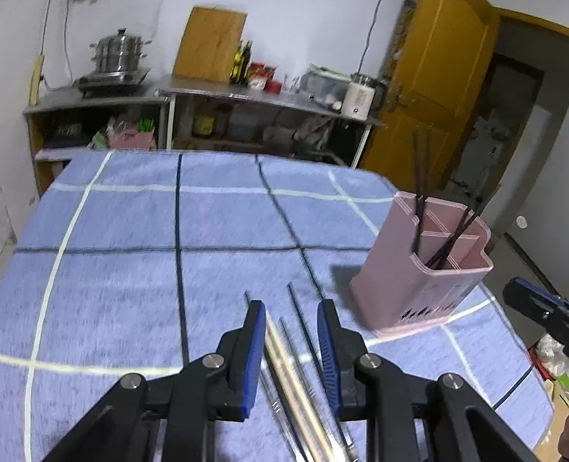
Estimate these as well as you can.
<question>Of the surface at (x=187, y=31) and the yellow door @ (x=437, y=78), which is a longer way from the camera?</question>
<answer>The yellow door @ (x=437, y=78) is further away.</answer>
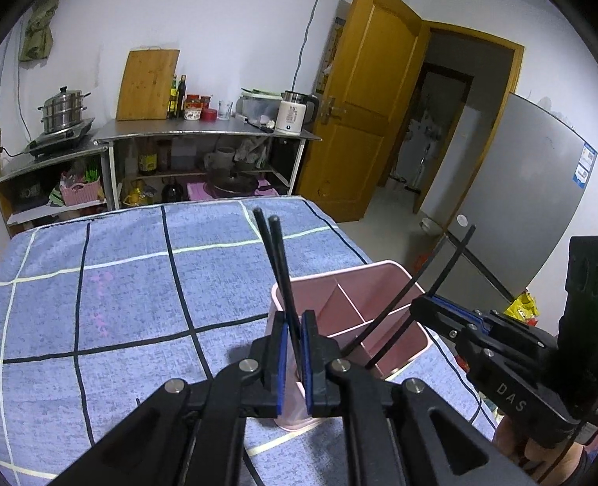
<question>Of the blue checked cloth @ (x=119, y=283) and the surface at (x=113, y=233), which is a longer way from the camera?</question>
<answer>The surface at (x=113, y=233) is further away.</answer>
